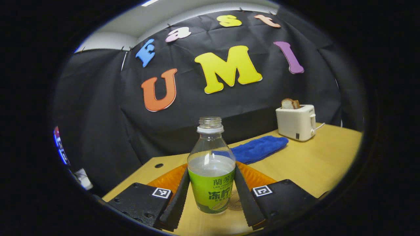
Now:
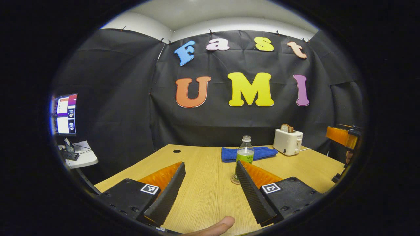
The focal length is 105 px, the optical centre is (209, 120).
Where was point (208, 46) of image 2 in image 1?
[168, 38]
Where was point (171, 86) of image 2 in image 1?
[138, 91]
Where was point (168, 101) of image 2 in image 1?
[138, 109]
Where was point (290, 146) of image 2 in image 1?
[304, 127]
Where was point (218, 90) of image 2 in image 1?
[188, 80]
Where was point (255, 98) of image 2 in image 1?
[236, 76]
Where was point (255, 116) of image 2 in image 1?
[243, 98]
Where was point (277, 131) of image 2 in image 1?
[278, 111]
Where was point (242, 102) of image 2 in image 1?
[222, 85]
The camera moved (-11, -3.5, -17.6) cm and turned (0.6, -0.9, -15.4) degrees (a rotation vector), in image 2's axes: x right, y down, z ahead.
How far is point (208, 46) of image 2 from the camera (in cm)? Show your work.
Match in image 1: (168, 38)
Lens distortion: too large to triangulate
Depth by eye: about 74.0 cm
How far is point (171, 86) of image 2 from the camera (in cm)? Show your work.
Match in image 1: (138, 91)
Lens distortion: too large to triangulate
Depth by eye: about 80.0 cm
